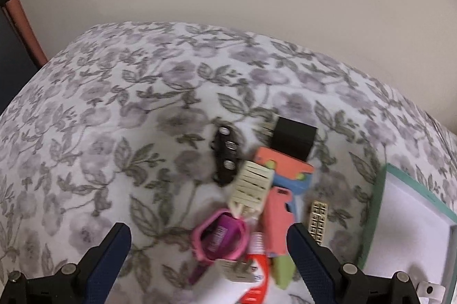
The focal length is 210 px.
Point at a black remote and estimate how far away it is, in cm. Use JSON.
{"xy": [226, 155], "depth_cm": 22.7}
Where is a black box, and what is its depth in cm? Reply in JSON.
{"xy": [295, 137], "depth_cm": 22.2}
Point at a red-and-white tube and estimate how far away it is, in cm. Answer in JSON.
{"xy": [255, 272], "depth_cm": 18.0}
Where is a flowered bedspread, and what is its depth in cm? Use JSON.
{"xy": [77, 144], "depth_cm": 29.4}
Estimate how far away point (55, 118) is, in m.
0.334
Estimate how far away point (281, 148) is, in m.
0.245
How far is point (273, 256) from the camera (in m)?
0.188
